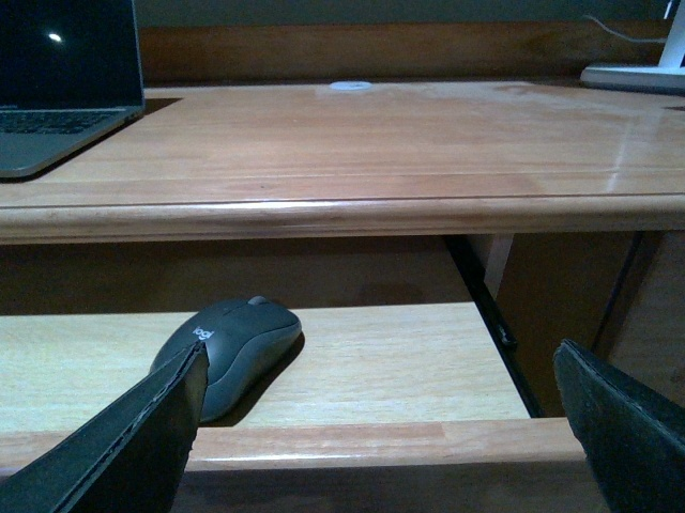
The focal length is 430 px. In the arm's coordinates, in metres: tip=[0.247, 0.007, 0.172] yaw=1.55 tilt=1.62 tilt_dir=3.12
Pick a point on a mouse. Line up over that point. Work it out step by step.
Mouse: pixel (230, 342)
Spot straight below the gripper: (375, 454)
Offset right in the picture: about -0.068 m
Offset up in the picture: about 0.096 m
Picture right, in the arm's axes = (cos(yaw), sin(yaw)) = (cos(1.55), sin(1.55)) = (0.021, 1.000)
Picture up, in the arm's axes = (-sin(yaw), cos(yaw)) = (-1.000, 0.021)
Move = offset right * picture right + offset up * picture up = -0.068 * (0.021, 1.000) + 0.096 * (-1.000, 0.021) = (-0.097, -0.066) m
New position = tip + move = (0.247, 0.007) + (-0.097, -0.066) = (0.150, -0.059) m
Distance to move = sqrt((-0.097)^2 + (-0.066)^2) = 0.117 m
Lined up to begin with (within 0.02 m)? 0.117 >= 0.02, so no
